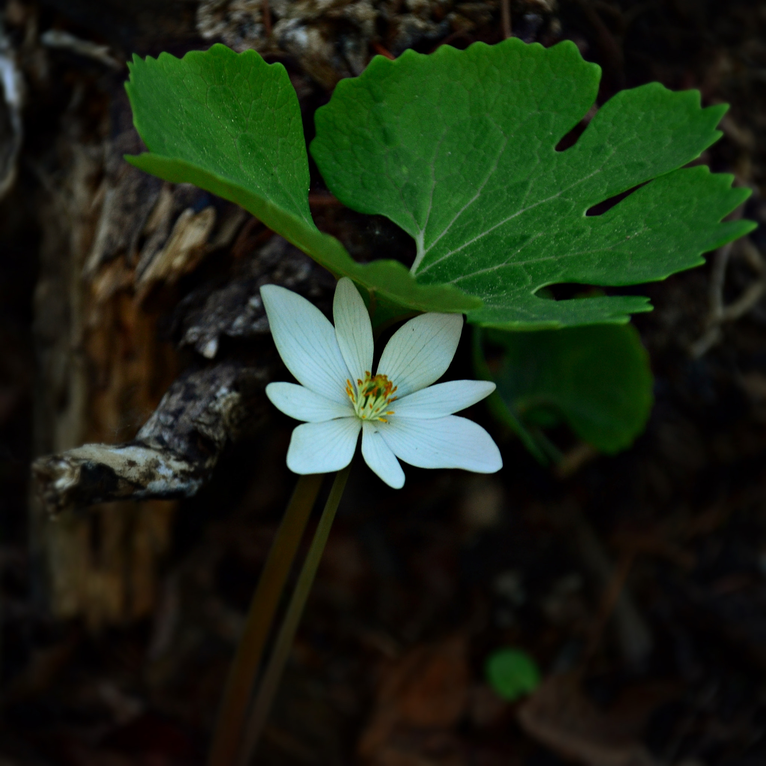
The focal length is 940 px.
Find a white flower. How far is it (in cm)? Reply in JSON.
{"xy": [375, 397], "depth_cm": 15.1}
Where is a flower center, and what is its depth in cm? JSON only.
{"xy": [371, 397], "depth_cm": 15.0}
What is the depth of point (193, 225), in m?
0.18
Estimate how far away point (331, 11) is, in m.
0.18
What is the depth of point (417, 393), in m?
0.15
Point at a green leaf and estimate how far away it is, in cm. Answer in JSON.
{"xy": [519, 179], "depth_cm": 15.7}
